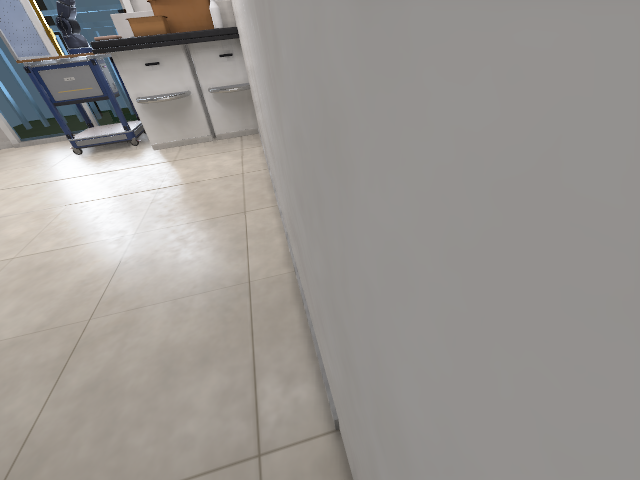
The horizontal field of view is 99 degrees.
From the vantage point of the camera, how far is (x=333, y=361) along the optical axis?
457 millimetres

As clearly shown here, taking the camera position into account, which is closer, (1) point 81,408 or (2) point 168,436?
(2) point 168,436

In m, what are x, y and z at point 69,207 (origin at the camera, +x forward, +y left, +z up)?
(1.869, 1.697, 0.220)

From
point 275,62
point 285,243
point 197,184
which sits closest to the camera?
point 275,62

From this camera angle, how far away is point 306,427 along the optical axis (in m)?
0.69

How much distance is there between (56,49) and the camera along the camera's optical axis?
299.8cm

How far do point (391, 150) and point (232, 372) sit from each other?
89.2 centimetres

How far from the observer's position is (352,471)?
574mm

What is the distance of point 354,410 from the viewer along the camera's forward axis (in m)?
0.33

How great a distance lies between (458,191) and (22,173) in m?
3.81

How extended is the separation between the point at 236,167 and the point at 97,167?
1.40 meters

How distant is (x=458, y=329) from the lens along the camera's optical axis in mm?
78

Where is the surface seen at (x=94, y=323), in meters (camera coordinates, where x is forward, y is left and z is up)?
(1.025, 0.838, -0.310)

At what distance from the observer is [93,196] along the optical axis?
78.05 inches

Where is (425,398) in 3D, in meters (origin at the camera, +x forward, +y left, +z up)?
(0.111, -0.043, -0.064)

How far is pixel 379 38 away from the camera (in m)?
0.09

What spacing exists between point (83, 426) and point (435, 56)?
1090 mm

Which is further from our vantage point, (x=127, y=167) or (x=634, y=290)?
(x=127, y=167)

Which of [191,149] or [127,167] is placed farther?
[191,149]

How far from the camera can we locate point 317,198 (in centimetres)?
26.1

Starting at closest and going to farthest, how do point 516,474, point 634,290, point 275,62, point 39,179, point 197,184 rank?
point 634,290
point 516,474
point 275,62
point 197,184
point 39,179

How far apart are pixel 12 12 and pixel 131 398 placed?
3.67 meters

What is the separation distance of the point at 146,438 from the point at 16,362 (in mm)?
618
